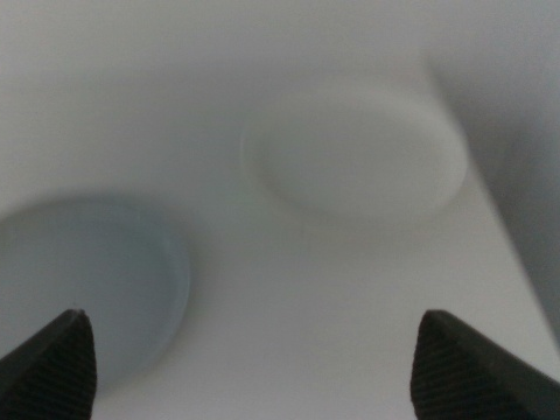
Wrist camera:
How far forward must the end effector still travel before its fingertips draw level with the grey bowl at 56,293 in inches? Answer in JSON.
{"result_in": 9.7}
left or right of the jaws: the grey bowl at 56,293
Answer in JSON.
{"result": "left"}
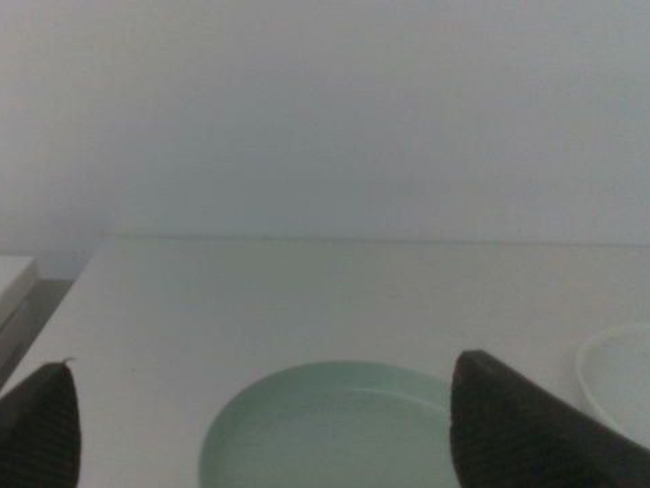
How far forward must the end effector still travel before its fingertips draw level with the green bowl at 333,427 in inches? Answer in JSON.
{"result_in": 8.6}
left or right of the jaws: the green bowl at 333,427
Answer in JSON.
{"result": "right"}
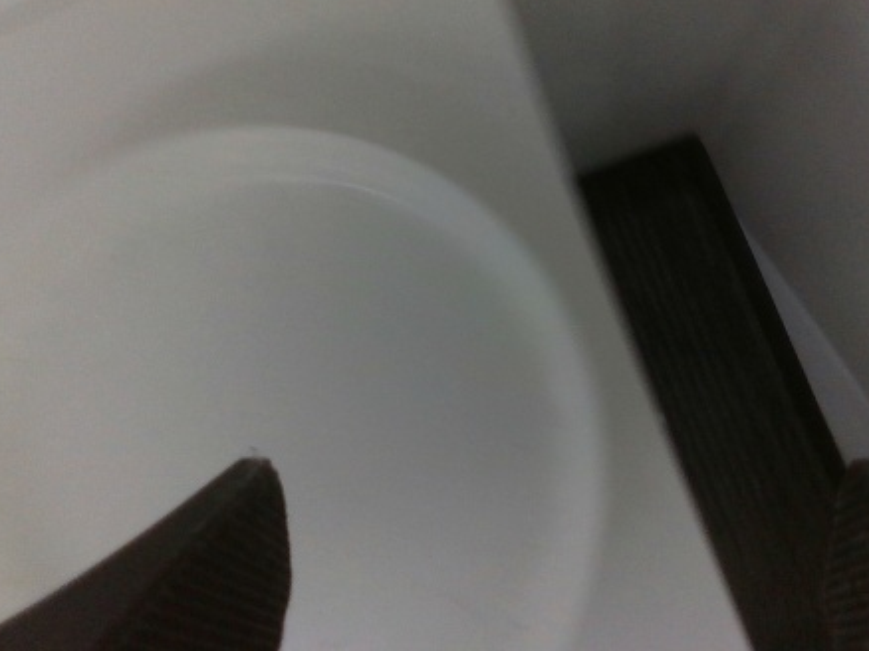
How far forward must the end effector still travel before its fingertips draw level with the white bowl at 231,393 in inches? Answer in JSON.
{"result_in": 5.3}
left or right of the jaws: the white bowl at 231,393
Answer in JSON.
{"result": "left"}
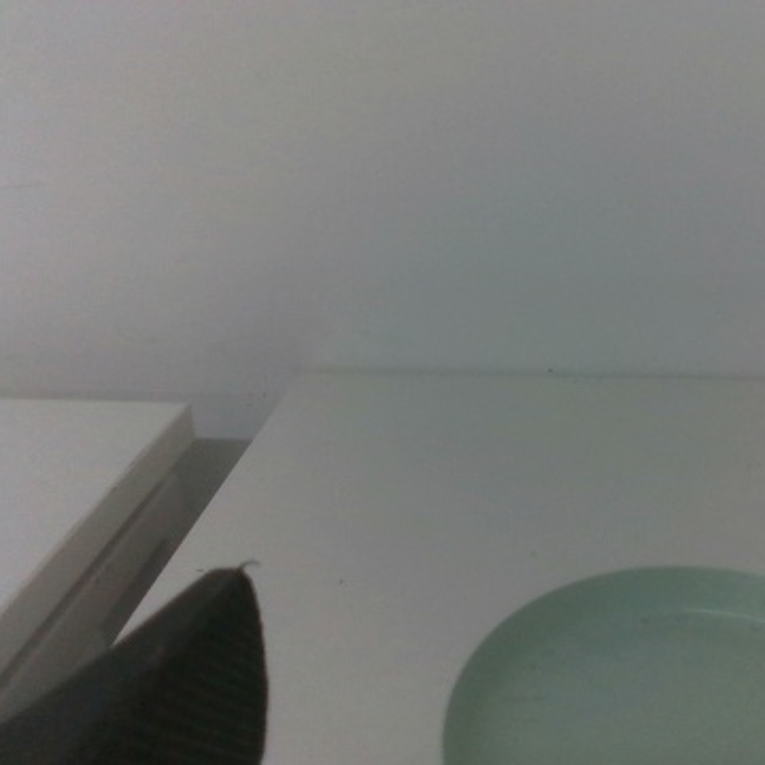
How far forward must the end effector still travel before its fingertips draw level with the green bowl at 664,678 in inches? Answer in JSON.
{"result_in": 8.3}
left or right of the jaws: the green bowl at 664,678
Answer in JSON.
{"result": "right"}
